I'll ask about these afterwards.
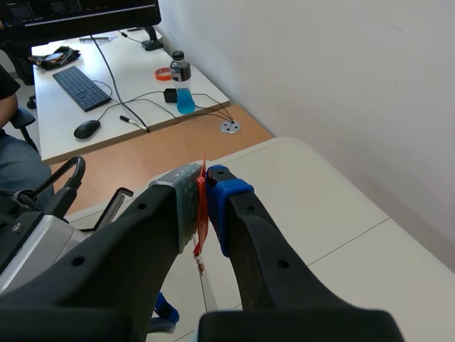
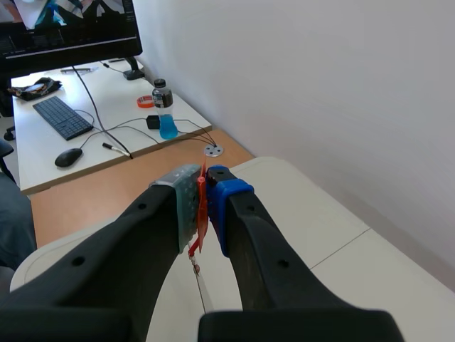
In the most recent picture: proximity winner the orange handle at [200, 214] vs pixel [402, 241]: orange handle at [200, 214]
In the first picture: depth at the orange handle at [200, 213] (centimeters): 12
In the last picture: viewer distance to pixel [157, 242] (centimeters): 9
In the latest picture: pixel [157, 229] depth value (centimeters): 9
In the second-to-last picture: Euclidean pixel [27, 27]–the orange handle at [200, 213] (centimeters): 136
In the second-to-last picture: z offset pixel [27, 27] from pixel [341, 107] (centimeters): 42
